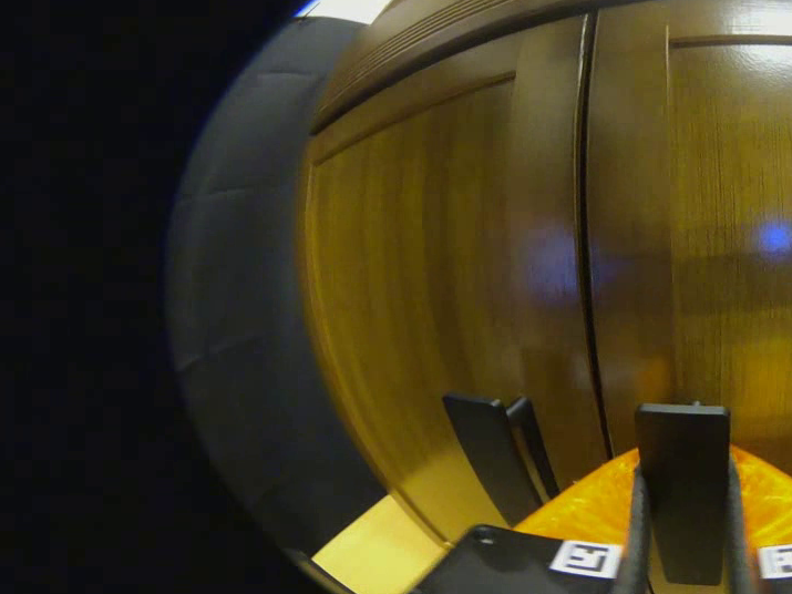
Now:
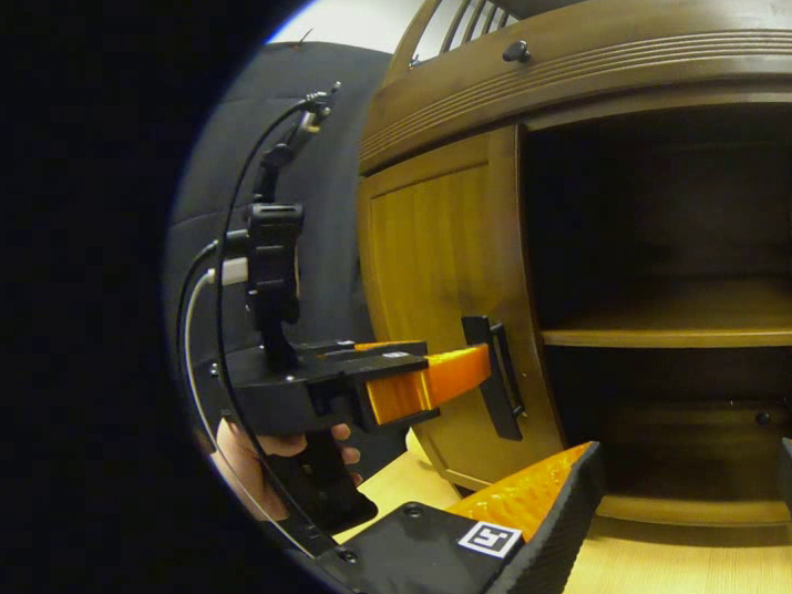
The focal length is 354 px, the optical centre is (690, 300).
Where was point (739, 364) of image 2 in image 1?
hidden
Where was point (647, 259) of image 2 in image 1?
hidden
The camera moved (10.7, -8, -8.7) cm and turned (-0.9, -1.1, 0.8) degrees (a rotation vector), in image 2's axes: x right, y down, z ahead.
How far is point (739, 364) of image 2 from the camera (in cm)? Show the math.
Match in image 1: hidden, so can't triangulate
Depth by eye ≈ 65.7 cm
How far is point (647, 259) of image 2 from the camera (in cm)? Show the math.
Match in image 1: hidden, so can't triangulate
Depth by eye ≈ 61.1 cm
